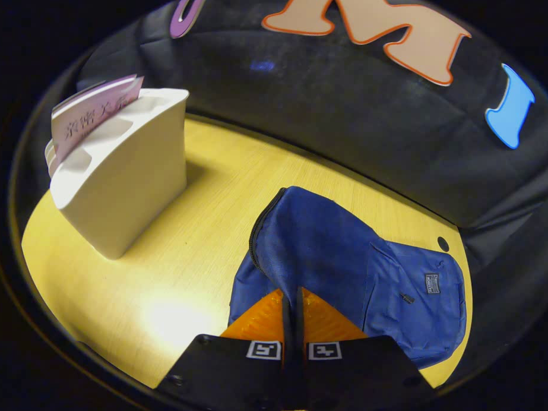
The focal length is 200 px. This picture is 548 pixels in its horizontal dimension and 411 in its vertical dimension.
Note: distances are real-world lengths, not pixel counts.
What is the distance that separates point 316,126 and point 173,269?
0.380 m

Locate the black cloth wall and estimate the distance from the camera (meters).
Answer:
(367, 125), 0.302 meters

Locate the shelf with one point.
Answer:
(119, 173)

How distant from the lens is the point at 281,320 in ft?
0.297

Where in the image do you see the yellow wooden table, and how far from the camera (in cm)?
[183,256], 24.3 cm

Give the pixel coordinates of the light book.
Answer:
(95,111)

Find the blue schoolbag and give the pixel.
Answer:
(332, 262)

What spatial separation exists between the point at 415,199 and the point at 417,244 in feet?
0.524

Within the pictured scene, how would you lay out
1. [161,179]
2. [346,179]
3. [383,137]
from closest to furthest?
[161,179] → [383,137] → [346,179]

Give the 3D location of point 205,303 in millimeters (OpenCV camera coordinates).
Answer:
(-94, 144, 208)

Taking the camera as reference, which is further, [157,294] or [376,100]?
[376,100]

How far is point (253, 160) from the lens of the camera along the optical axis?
14.97 inches

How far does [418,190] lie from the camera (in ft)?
1.253

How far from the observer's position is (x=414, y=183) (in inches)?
14.68

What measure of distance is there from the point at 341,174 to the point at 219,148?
0.914 feet

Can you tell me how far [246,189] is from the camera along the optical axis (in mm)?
333

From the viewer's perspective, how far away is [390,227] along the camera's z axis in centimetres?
33.7

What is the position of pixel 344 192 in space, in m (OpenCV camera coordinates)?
(0.145, -0.030, 0.371)

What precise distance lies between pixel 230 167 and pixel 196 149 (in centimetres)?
10.1

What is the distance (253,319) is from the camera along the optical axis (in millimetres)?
92

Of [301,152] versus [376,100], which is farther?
[301,152]

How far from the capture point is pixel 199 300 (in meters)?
0.209
